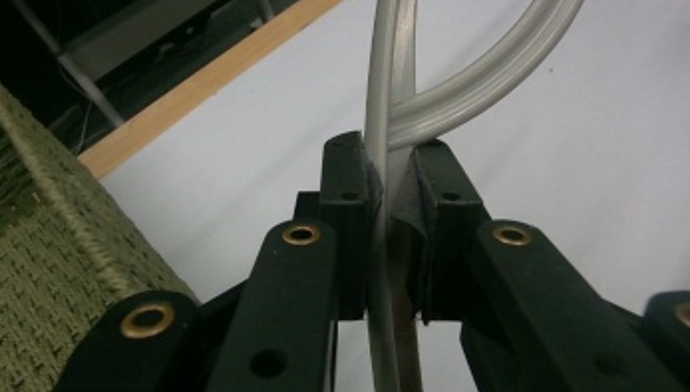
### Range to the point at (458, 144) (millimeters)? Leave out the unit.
302

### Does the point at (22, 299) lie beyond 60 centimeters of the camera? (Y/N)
N

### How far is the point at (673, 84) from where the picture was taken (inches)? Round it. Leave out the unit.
11

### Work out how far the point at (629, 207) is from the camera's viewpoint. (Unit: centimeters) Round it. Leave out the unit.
24

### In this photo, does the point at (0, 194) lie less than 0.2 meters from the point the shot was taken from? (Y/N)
N

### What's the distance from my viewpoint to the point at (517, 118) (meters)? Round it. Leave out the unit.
0.30

